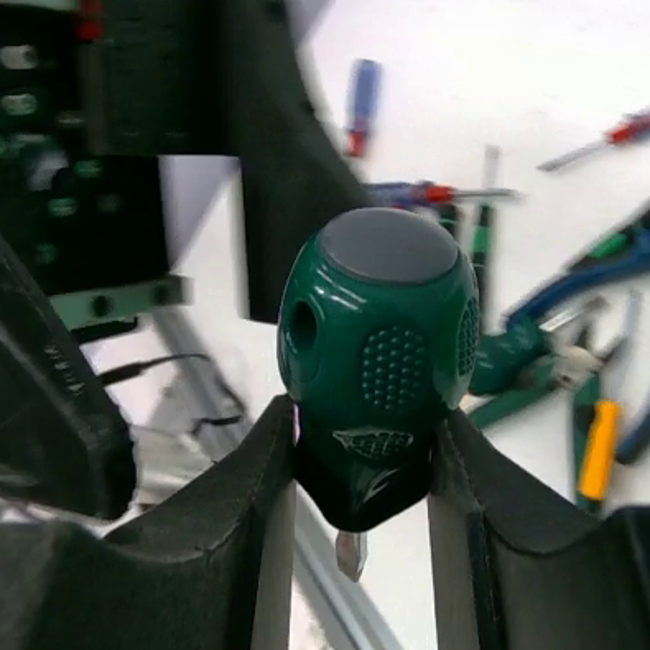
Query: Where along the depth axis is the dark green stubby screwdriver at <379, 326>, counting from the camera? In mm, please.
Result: 108 mm.
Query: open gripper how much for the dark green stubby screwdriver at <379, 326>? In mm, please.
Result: 35 mm.
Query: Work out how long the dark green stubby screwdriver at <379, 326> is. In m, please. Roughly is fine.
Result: 0.06 m.
